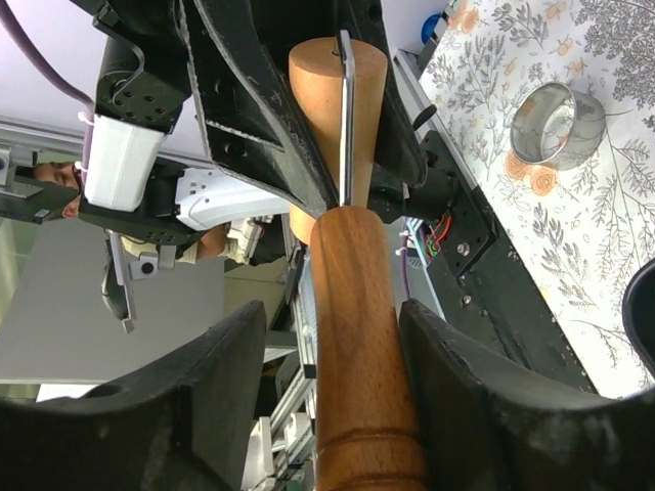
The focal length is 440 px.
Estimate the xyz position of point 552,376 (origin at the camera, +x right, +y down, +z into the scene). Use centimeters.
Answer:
(18.9, 11.1, 36.5)

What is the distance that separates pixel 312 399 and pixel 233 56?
30.32 inches

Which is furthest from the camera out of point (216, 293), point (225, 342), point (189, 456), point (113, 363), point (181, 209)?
point (216, 293)

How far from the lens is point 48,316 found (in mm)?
2095

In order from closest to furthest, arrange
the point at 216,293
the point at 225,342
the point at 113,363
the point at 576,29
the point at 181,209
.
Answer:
1. the point at 225,342
2. the point at 576,29
3. the point at 181,209
4. the point at 113,363
5. the point at 216,293

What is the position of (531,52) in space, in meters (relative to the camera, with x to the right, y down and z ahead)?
(0.206, -0.194, 0.441)

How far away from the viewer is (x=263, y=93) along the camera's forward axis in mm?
177

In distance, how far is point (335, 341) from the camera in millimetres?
122

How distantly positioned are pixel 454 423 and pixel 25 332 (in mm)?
2446

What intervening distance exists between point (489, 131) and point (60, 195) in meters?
0.720

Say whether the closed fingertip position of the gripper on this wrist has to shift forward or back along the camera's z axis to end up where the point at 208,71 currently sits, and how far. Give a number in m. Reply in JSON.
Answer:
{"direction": "forward", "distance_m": 0.046}

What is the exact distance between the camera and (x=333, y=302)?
0.133m

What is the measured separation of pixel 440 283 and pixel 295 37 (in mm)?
374

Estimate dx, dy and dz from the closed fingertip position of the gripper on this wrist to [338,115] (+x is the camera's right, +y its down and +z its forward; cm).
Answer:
(0.3, -7.2, 2.6)

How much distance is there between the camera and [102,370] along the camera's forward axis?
80.10 inches

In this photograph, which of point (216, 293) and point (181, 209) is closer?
point (181, 209)

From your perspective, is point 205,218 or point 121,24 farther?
point 205,218

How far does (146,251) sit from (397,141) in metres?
0.773

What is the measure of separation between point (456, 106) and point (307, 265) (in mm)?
532

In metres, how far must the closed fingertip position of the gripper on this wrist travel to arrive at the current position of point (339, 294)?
0.016

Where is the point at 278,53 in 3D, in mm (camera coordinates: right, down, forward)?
(-23, -90, 209)

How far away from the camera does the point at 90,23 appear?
0.621m

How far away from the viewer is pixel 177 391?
73mm

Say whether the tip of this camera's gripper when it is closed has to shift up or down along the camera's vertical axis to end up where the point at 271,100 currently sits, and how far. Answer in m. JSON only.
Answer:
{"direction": "up", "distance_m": 0.078}

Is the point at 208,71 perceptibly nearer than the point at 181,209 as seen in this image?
Yes

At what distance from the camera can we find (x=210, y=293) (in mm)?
2365

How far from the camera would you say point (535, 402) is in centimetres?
6.0
